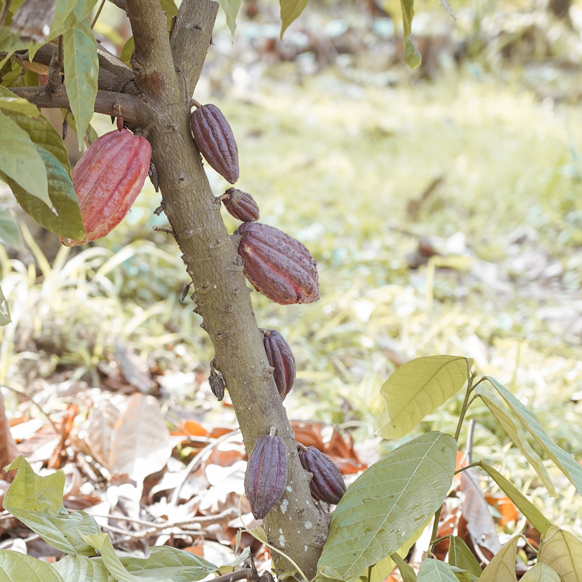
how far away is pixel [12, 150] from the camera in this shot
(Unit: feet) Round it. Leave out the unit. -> 4
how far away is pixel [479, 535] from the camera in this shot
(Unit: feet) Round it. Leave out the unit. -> 7
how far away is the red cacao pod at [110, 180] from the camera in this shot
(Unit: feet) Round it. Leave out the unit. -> 5
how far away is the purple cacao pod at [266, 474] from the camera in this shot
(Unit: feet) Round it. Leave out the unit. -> 5
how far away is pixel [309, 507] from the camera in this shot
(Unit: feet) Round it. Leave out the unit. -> 5
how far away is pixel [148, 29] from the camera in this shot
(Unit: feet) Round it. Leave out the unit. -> 5
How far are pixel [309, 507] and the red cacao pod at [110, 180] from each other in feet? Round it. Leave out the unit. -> 2
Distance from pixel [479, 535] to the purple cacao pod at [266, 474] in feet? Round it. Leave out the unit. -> 2
